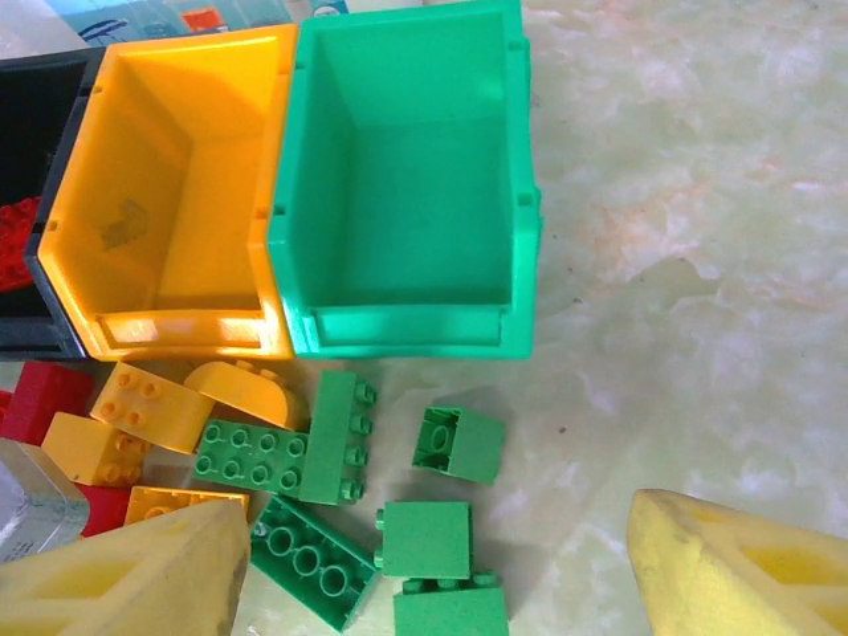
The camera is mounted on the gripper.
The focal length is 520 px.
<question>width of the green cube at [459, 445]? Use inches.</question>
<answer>Around 1.7in.</answer>
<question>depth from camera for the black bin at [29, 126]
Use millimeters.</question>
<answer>Around 359mm.</answer>
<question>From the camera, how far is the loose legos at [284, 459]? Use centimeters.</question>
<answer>Around 26.3cm.</answer>
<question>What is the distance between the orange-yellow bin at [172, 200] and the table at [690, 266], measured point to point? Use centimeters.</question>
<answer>Around 32.5cm.</answer>
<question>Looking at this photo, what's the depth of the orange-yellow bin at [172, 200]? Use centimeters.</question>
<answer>Around 34.2cm.</answer>
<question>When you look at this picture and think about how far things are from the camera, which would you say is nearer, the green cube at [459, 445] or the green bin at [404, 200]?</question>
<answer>The green cube.</answer>
